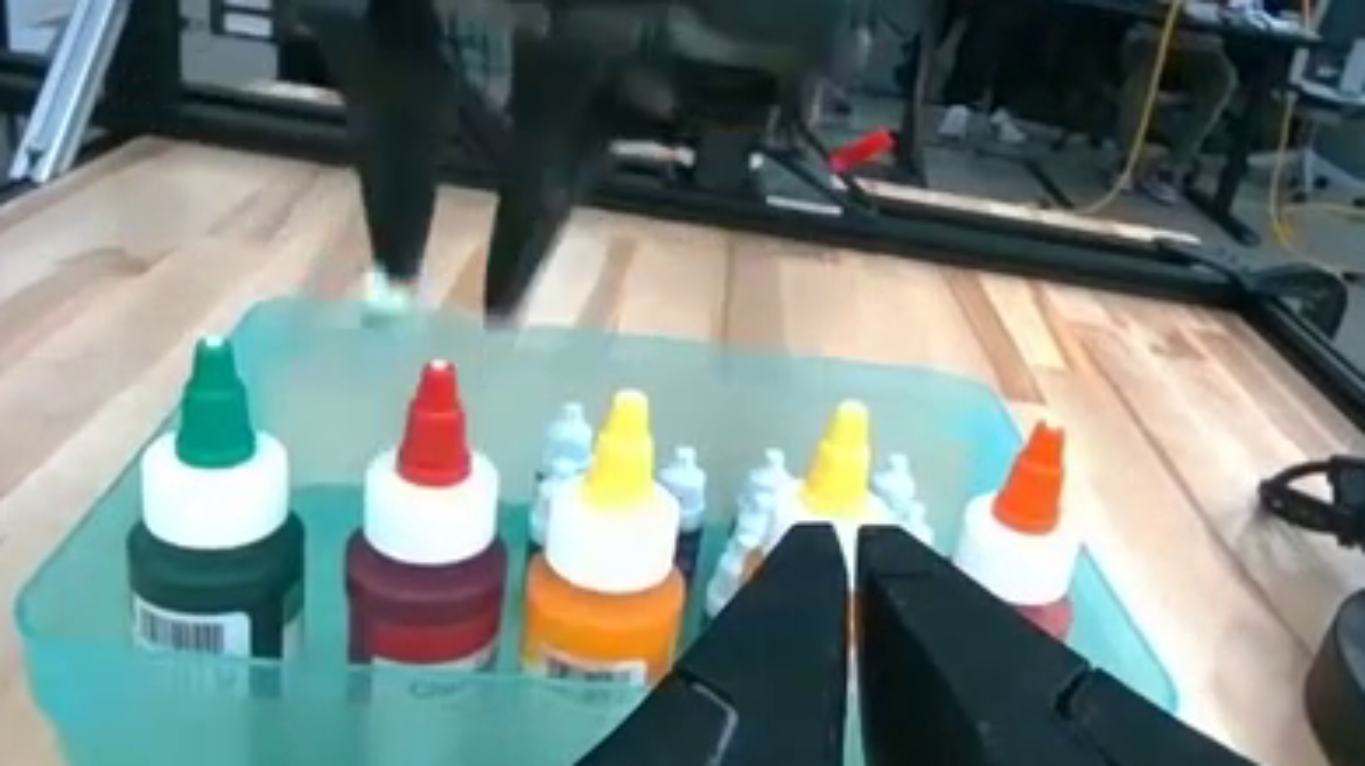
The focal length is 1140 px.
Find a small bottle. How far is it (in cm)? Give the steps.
Position in the image: (218, 543)
Endpoints: (215, 341), (215, 652)
Span in the image = 652 - 341 = 311 px
Physical span: about 6.0 cm
Depth = focal length * physical span / span in the image = 1140 * 6.0 / 311 = 22.0 cm
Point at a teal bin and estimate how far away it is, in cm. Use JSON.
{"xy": [201, 736], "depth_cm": 21.9}
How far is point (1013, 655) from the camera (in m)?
0.078
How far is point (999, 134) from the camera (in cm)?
378.7
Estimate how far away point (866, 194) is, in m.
0.781
